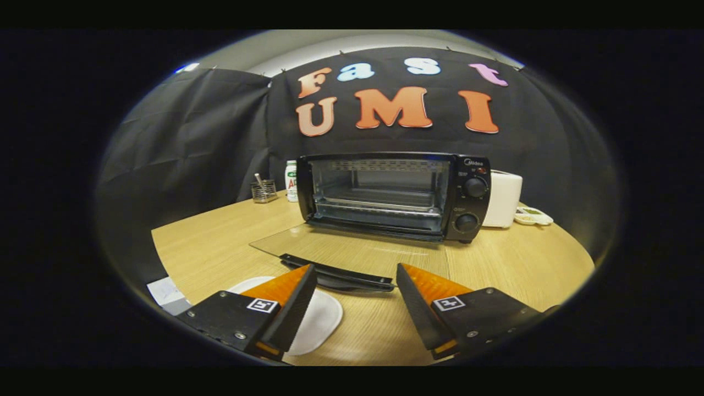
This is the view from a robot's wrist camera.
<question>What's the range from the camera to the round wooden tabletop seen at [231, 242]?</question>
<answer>Estimated at 0.317 m.</answer>
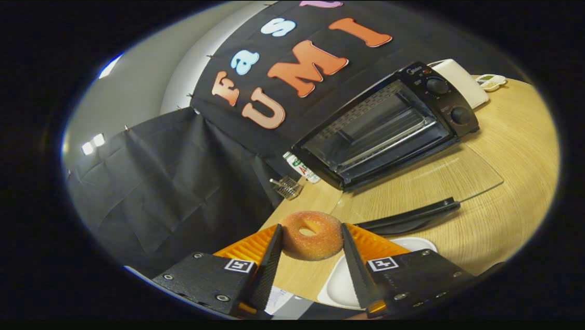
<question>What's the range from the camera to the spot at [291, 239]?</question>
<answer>Estimated at 0.129 m.</answer>
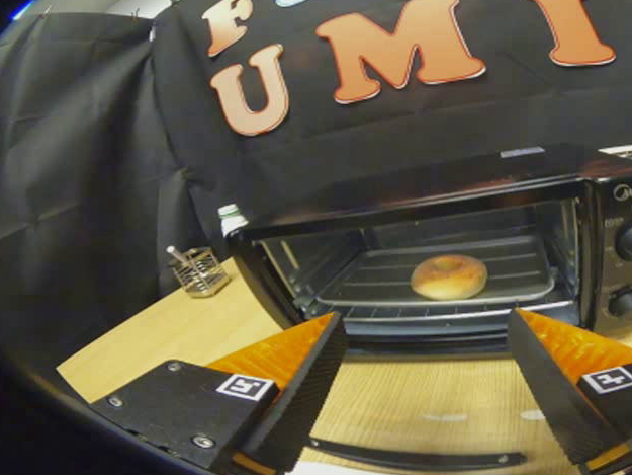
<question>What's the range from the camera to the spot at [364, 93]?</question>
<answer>Estimated at 0.704 m.</answer>
